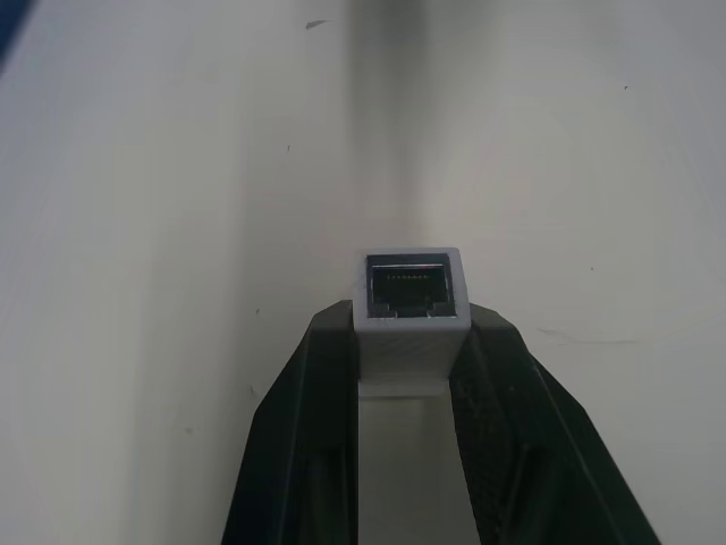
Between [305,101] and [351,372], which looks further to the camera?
[305,101]

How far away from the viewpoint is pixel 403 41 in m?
0.148

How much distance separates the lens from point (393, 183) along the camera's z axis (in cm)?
13.2

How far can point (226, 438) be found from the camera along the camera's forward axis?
0.110 metres

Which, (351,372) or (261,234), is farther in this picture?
(261,234)

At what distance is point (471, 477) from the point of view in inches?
3.14

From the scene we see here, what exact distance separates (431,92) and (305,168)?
4.7 centimetres

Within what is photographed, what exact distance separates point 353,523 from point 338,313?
35mm

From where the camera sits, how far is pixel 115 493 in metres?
0.107

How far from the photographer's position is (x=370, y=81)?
14.4cm

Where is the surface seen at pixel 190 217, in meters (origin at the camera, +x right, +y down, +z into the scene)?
(-0.050, -0.016, 0.129)

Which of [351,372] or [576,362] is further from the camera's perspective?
[576,362]

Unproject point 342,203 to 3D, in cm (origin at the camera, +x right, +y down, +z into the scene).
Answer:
(-0.6, -2.1, 13.1)

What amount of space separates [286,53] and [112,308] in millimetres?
97

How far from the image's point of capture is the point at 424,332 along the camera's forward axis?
7.8 cm

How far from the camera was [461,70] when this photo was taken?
0.143 metres

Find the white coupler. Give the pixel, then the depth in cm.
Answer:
(411, 299), 8.0 cm

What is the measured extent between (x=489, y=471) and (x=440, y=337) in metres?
0.023
